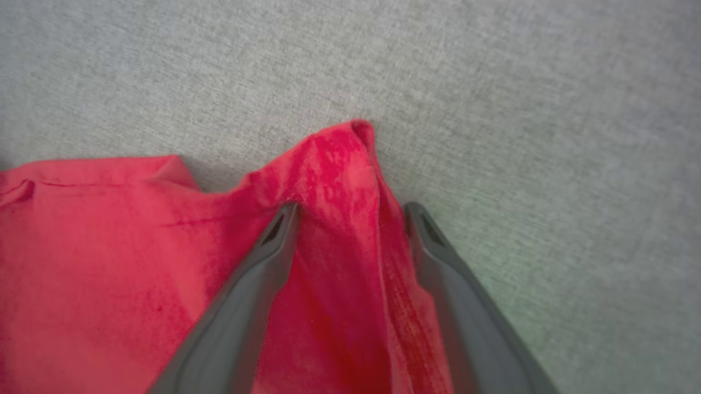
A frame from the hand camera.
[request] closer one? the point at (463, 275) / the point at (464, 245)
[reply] the point at (463, 275)
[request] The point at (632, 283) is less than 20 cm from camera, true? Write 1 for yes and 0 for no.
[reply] 1
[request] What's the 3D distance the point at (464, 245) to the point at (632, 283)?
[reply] approx. 6.2 cm
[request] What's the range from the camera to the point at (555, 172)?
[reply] approx. 9.3 cm
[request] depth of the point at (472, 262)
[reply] approx. 9.6 cm
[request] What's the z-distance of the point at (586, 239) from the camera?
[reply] approx. 9.2 cm
